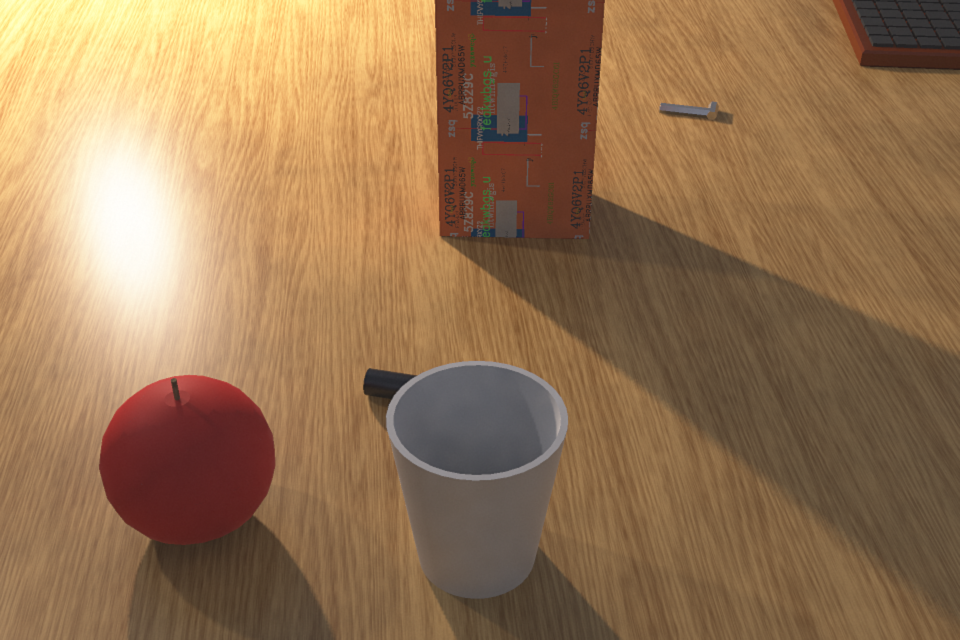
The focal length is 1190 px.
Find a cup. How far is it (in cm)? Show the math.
Location: (477, 436)
Endpoints: (436, 585), (491, 362)
Span in the image = √((491 - 436)² + (585 - 362)²) = 230 px
True span ≈ 9.9 cm
Depth = focal length · true span / span in the image = 1190 · 9.9 / 230 = 51.2 cm
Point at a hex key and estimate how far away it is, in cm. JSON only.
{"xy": [690, 110], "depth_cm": 88.2}
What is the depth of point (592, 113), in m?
0.695
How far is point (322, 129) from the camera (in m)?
0.867
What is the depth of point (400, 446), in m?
0.471
